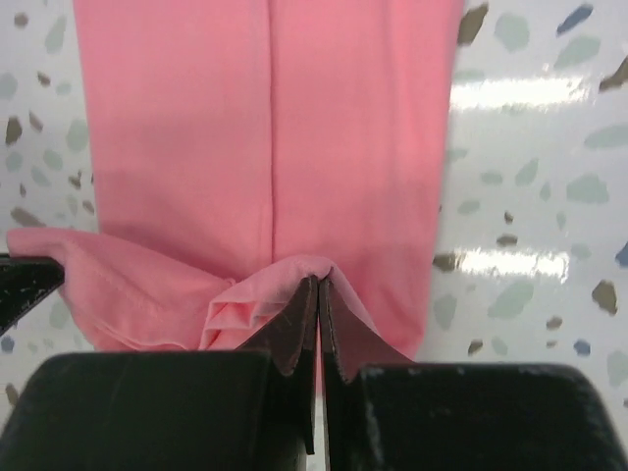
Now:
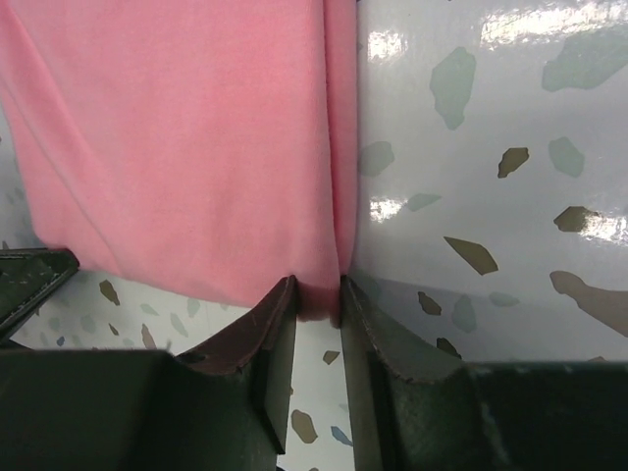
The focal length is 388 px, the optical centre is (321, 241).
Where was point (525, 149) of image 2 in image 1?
[481, 342]
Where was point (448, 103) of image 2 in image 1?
[443, 318]
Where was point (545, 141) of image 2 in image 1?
[490, 339]
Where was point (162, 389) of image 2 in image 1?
on the gripper
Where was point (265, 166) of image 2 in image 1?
hidden
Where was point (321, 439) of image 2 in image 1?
out of view
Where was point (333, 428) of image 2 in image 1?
out of view
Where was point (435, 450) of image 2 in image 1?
on the gripper
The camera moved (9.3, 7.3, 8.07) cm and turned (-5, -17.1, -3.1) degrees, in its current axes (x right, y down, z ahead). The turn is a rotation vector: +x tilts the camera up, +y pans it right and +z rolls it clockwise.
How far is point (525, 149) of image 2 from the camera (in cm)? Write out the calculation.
Same point in image 1: (481, 342)
Lens distortion: small
Without the rotation = (481, 342) rotated by (5, 17.1, 3.1) degrees = (629, 335)
Parallax in y = 335 - 149 = 186 px
Pixels from centre = 335 - 241 = 94 px
Depth = (focal length · move down - pixels from centre · move ahead) / parallax = (388 · 7.3 - 94 · 8.07) / 186 = (2832.4 - 758.58) / 186 = 2073.82 / 186 = 11.1 cm
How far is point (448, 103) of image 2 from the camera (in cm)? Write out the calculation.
Same point in image 1: (443, 318)
Lens distortion: small
Without the rotation = (443, 318) rotated by (5, 17.1, 3.1) degrees = (580, 303)
Parallax in y = 303 - 103 = 200 px
Pixels from centre = 303 - 241 = 62 px
Depth = (focal length · move down - pixels from centre · move ahead) / parallax = (388 · 7.3 - 62 · 8.07) / 200 = (2832.4 - 500.34) / 200 = 2332.06 / 200 = 11.7 cm
